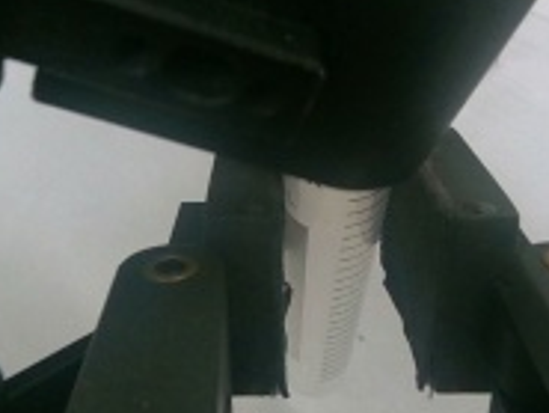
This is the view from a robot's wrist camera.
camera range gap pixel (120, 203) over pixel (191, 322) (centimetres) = 15.9
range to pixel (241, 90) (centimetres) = 4.8
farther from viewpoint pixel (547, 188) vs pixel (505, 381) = pixel (547, 188)
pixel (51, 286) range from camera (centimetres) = 20.7
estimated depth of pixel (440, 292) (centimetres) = 8.7
